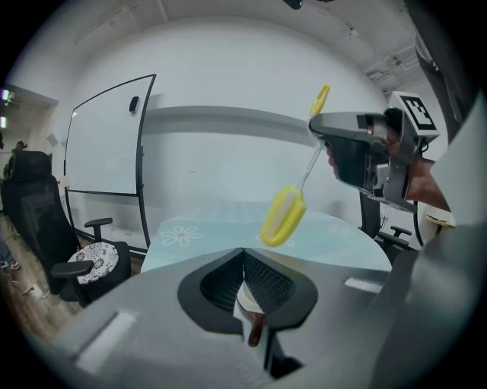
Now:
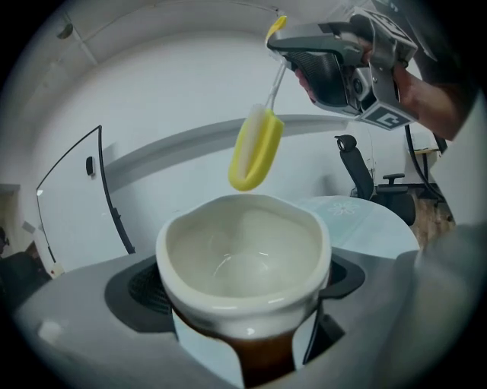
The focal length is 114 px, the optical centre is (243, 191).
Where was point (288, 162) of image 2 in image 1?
[310, 173]
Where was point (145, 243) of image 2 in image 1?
[153, 189]
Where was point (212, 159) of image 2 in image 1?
[243, 140]
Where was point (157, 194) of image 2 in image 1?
[182, 150]
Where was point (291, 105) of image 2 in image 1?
hidden
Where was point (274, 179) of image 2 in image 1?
[290, 182]
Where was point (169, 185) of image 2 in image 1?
[196, 147]
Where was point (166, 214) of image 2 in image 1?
[182, 171]
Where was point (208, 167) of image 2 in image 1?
[236, 146]
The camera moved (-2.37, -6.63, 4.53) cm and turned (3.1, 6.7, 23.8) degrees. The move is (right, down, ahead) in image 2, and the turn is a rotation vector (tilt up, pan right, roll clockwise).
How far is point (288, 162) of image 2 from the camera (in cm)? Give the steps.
Same point in image 1: (310, 173)
Lens distortion: too large to triangulate
Depth by eye ~ 118.4 cm
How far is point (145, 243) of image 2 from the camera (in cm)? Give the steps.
Same point in image 1: (153, 189)
Lens distortion: too large to triangulate
Depth by eye ~ 77.4 cm
